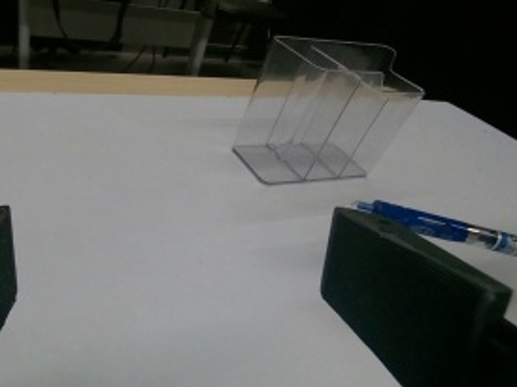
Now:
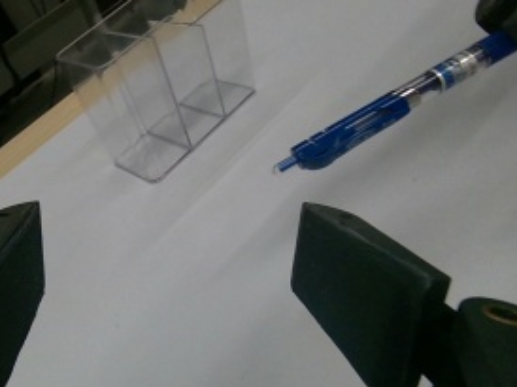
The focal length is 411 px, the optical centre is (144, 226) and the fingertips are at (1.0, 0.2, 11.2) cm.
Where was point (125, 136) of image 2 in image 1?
[256, 136]
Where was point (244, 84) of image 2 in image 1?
[361, 166]
